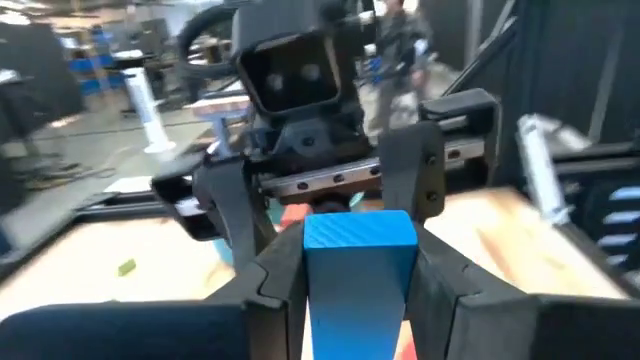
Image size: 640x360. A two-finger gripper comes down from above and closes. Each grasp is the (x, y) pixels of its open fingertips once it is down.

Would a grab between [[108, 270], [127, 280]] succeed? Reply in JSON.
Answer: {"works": false, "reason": "slips"}

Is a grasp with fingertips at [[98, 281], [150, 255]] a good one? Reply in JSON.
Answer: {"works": true}

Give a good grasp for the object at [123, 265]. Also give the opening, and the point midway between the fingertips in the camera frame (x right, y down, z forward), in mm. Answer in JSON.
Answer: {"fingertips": [[104, 274], [142, 256]], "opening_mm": 48, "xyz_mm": [-269, 112, 437]}

